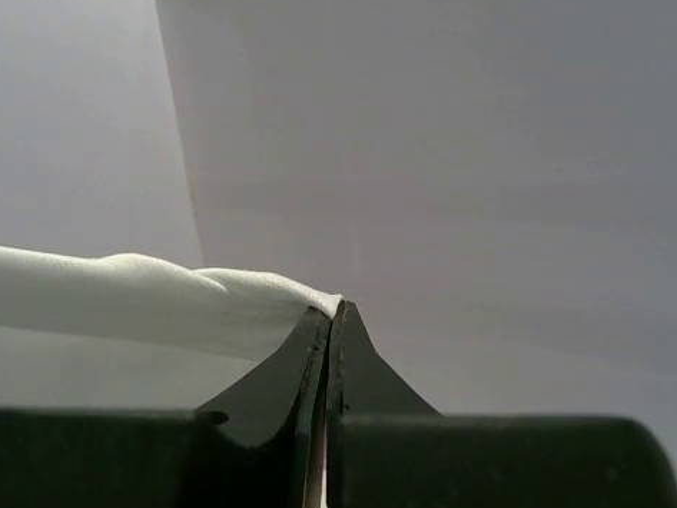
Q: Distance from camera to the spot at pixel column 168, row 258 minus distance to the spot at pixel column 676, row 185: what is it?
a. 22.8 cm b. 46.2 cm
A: b.
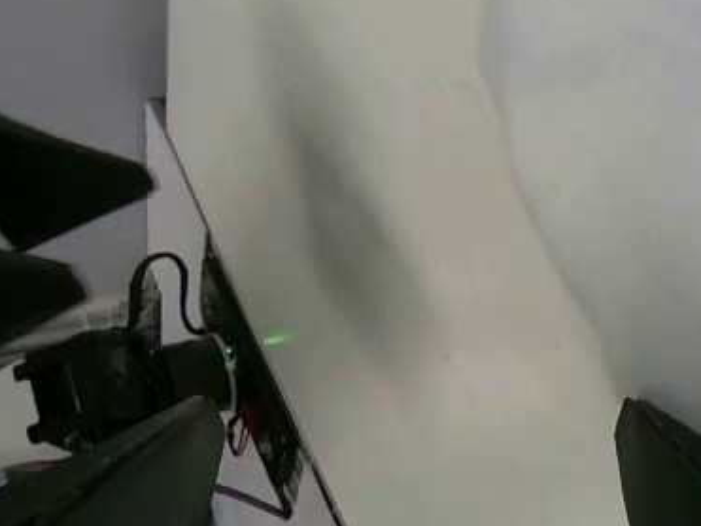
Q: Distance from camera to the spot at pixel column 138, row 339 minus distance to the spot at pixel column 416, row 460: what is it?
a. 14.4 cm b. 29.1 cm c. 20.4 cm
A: c.
